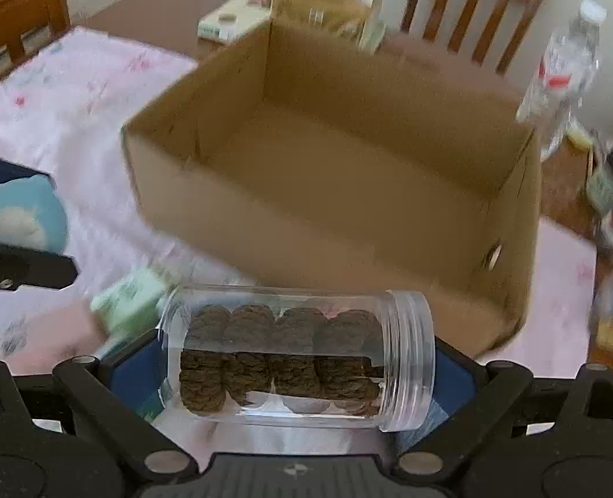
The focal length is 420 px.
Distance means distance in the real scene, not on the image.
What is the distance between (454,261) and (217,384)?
307 millimetres

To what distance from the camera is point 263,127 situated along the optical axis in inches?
17.35

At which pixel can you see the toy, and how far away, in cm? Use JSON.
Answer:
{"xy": [22, 218], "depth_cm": 14.8}

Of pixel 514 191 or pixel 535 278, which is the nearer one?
pixel 514 191

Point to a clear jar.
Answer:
(297,354)

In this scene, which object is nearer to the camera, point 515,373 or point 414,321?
point 515,373

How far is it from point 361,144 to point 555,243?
0.796 ft

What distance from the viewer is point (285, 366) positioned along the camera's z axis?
0.121m

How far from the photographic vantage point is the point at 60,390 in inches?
2.99

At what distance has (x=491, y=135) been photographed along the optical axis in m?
0.372

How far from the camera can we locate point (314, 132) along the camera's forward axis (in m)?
0.446

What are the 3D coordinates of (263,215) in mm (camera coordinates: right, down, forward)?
(-26, -20, 253)

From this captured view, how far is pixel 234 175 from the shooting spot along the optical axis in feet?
1.309

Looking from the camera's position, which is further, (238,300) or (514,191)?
(514,191)

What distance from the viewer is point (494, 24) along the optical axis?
1047mm

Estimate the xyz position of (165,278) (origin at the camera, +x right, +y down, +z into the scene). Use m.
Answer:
(-0.101, 0.021, 0.298)

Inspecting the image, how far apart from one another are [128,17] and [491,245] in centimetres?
60.3

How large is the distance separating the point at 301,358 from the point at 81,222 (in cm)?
30.3

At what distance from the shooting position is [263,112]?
0.454 m
